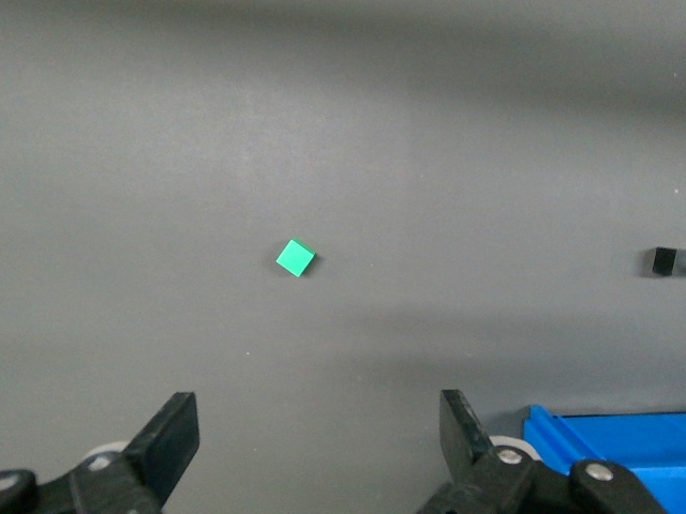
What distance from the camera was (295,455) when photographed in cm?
59.1

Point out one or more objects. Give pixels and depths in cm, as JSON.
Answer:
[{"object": "black cube", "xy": [665, 260], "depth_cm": 56.8}, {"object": "blue bin", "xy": [606, 439], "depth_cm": 53.4}, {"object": "green cube", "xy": [295, 258], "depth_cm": 55.1}]

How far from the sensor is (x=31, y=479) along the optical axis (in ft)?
0.327

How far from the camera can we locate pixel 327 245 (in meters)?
0.563

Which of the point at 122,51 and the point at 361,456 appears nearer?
the point at 122,51

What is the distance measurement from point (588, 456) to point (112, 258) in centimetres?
63.9

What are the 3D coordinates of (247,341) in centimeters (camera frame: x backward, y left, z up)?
(-57.5, 13.7, -11.0)

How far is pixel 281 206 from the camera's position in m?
0.560

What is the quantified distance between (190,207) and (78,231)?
15.2 centimetres

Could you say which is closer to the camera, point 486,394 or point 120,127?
point 120,127

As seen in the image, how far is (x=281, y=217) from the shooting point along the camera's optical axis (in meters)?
0.561

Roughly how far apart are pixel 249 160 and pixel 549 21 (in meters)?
0.432

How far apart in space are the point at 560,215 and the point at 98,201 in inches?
24.56

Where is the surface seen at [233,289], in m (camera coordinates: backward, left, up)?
(-0.569, 0.155, -0.038)

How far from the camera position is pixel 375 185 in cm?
55.8

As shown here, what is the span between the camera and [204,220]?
560 mm

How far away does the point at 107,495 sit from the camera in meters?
0.092
